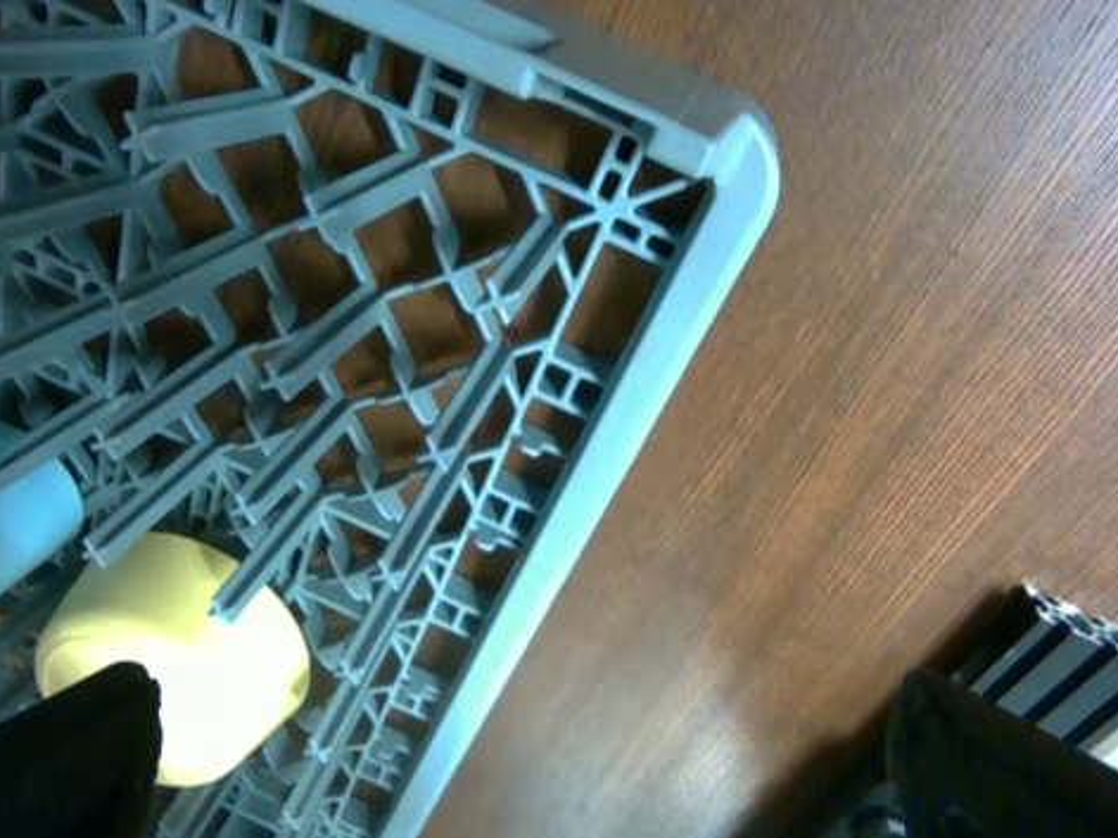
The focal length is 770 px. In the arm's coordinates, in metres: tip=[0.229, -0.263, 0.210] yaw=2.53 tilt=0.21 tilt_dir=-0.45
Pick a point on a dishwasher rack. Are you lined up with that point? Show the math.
Dishwasher rack: pixel (670, 357)
Where the gripper would land: (645, 269)
Gap right in the picture ≈ 0.012 m
Gap up in the picture ≈ -0.028 m
Picture right, in the arm's axes = (cos(yaw), sin(yaw)) = (cos(2.53), sin(2.53)) = (-0.819, 0.574)
Picture up, in the arm's axes = (-sin(yaw), cos(yaw)) = (-0.574, -0.819)
Move = gap right × picture right + gap up × picture up = 0.012 × (-0.819, 0.574) + (-0.028) × (-0.574, -0.819) = (0.006, 0.030) m
Target = tip + move = (0.229, -0.263) + (0.006, 0.030) = (0.235, -0.233) m
Distance to move = √(0.006² + 0.030²) = 0.031 m
Lined up (within 0.02 m)? 0.031 ≥ 0.02, so no
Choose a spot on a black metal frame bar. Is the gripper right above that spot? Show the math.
Black metal frame bar: pixel (1085, 654)
Where the gripper would land: (645, 269)
Gap right in the picture ≈ 0.179 m
Gap up in the picture ≈ -0.135 m
Picture right, in the arm's axes = (cos(yaw), sin(yaw)) = (cos(2.53), sin(2.53)) = (-0.819, 0.574)
Picture up, in the arm's axes = (-sin(yaw), cos(yaw)) = (-0.574, -0.819)
Move = gap right × picture right + gap up × picture up = 0.179 × (-0.819, 0.574) + (-0.135) × (-0.574, -0.819) = (-0.069, 0.213) m
Target = tip + move = (0.229, -0.263) + (-0.069, 0.213) = (0.160, -0.050) m
Distance to move = √((-0.069)² + 0.213²) = 0.224 m
Lined up (within 0.02 m)? 0.224 ≥ 0.02, so no
